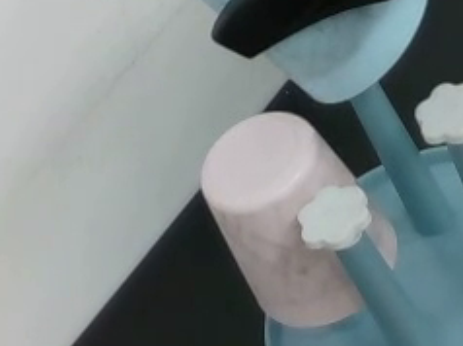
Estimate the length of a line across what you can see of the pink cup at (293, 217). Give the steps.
Real size ≈ 10.6 cm
Endpoints: (245, 120), (343, 317)
Apparent size = √((343 − 245)² + (317 − 120)²) = 220 px
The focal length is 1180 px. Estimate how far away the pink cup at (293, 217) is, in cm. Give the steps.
Depth = focal length × real size ÷ apparent size = 1180 × 10.6 ÷ 220 = 56.9 cm
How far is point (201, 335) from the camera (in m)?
0.682
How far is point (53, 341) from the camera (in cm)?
70.5
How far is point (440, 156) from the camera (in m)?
0.707
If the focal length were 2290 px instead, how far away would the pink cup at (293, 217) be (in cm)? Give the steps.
Depth = focal length × real size ÷ apparent size = 2290 × 10.6 ÷ 220 = 110.3 cm
